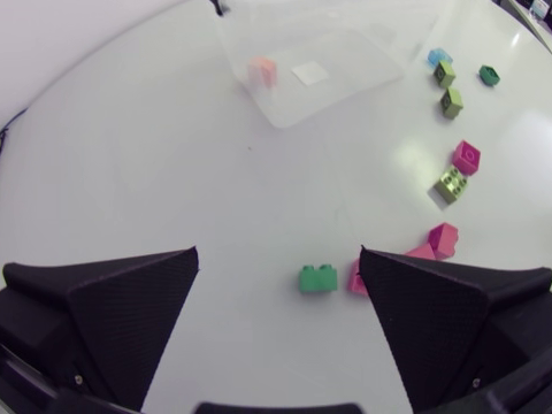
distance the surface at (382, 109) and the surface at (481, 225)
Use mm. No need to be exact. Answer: approximately 197 millimetres
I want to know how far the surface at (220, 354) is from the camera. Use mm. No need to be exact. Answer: approximately 225 millimetres
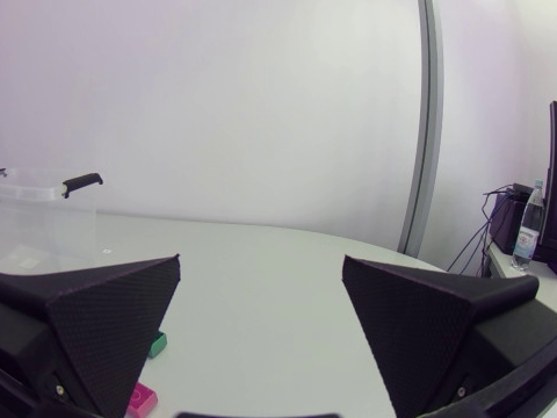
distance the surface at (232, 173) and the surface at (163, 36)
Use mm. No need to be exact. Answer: approximately 489 millimetres
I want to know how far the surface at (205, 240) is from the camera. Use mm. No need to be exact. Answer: approximately 637 millimetres
